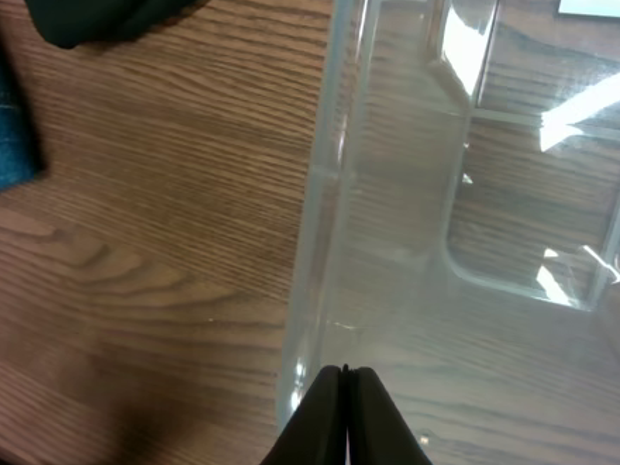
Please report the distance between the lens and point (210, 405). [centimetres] 28.7 cm
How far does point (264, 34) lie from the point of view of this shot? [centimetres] 22.5 cm
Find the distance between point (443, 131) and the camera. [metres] 0.203 m
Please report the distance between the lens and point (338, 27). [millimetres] 210 mm
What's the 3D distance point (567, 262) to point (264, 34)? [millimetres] 178 mm
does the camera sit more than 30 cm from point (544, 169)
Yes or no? no
